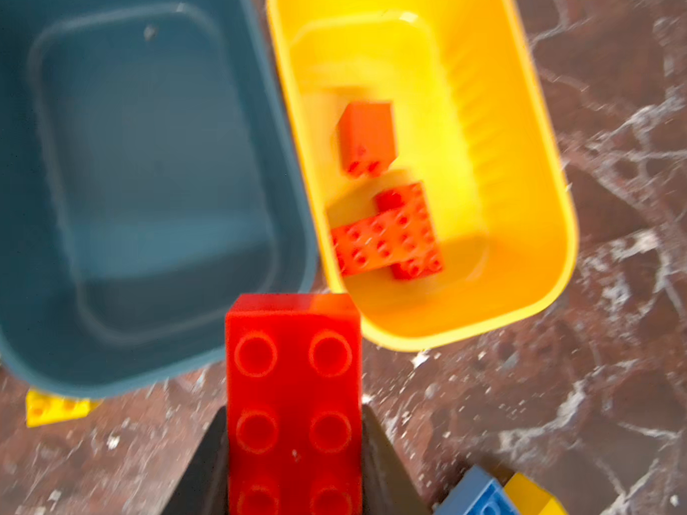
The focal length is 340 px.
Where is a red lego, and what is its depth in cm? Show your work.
Location: (292, 337)
Edge pixels: (227, 415), (361, 414)
Size in the image = √((361 − 227)² + (415 − 414)²) = 134 px
True size ≈ 3.0 cm
Distance from the camera = focal length × true size / size in the image = 340 × 3.0 / 134 = 7.6 cm
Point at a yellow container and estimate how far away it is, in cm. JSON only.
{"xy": [392, 15], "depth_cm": 27.5}
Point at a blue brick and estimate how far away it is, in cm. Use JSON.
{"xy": [475, 512], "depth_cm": 22.7}
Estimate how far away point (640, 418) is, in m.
0.277
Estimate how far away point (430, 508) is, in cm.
24.3
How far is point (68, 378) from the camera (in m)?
0.164
